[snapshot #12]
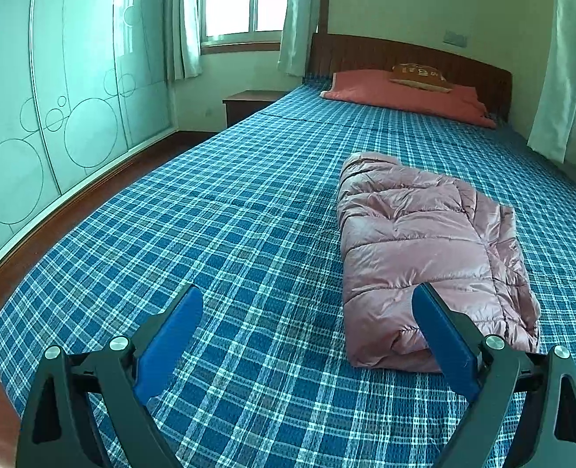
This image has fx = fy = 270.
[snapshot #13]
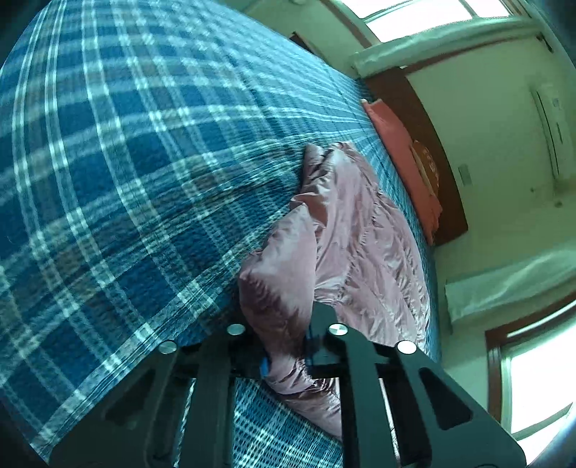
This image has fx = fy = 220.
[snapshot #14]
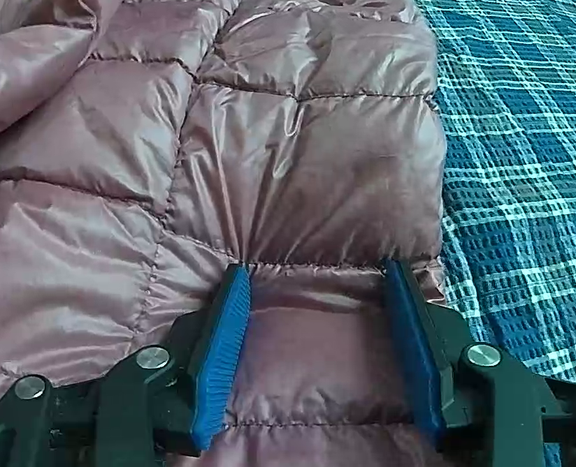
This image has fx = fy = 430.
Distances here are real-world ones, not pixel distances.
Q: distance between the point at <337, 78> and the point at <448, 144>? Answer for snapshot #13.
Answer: 1154 mm
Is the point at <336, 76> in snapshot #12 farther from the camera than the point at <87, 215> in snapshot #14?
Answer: yes
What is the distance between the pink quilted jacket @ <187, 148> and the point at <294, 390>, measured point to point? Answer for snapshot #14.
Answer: 77 mm
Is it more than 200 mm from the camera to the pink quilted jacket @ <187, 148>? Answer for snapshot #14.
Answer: no
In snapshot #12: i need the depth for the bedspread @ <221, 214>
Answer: 466 mm
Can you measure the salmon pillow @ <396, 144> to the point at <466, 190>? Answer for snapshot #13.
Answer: 878 mm
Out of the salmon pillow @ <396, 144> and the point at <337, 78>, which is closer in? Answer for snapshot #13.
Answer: the point at <337, 78>
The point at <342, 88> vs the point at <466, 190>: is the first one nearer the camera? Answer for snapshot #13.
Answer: yes
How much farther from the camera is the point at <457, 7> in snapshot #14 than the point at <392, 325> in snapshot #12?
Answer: 41 mm
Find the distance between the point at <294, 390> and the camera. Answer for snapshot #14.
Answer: 103 mm
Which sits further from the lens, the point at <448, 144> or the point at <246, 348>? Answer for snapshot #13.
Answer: the point at <448, 144>
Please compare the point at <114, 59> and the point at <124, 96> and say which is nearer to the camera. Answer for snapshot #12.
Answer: the point at <114, 59>
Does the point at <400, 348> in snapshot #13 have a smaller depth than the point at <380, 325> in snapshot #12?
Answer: yes
